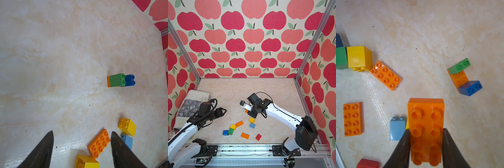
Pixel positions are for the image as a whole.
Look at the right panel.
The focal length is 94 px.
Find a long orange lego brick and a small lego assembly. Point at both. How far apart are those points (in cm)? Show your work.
Long orange lego brick: at (425, 116), depth: about 8.1 cm
Small lego assembly: at (460, 77), depth: about 22.2 cm
Gap across the image: about 9.0 cm
Depth gap = 22.2 - 8.1 = 14.1 cm
Total distance = sqrt(gap across the image^2 + depth gap^2) = sqrt(9.0^2 + 14.1^2) = 16.7 cm
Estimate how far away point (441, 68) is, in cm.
22.9
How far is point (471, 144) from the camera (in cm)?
23.1
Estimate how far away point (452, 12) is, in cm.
23.6
